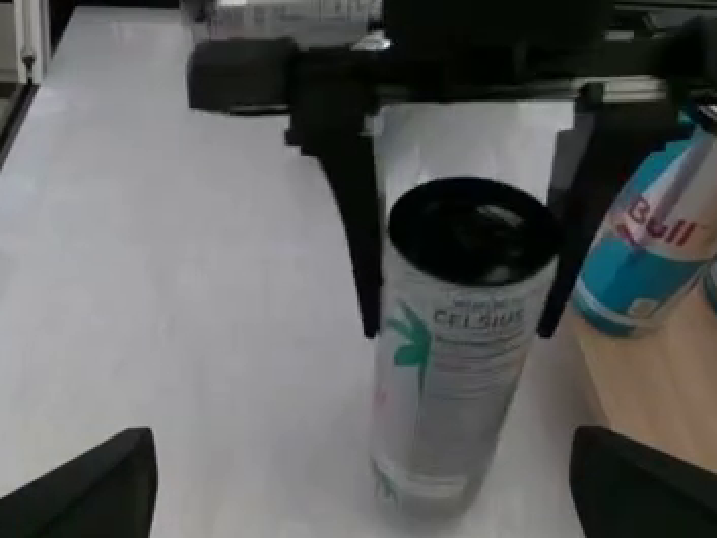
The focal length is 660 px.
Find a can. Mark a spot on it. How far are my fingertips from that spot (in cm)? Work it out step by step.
Where the fingertips would meet: at (367, 472), depth ≈ 10.9 cm
Can: at (474, 244), depth ≈ 21.2 cm
Forward = object depth − fingertip depth = 21.2 − 10.9 = 10.3 cm
Right of the fingertips ≈ 4.4 cm
Down from the fingertips ≈ -5.5 cm
Straight-line distance = √(forward² + right² + down²) = √(10.3² + 4.4² + (-5.5)²) = 12.5 cm
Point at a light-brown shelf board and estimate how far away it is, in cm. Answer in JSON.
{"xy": [711, 390], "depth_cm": 32.2}
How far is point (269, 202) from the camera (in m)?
0.45
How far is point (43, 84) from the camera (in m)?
0.52
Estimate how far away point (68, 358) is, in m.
0.39
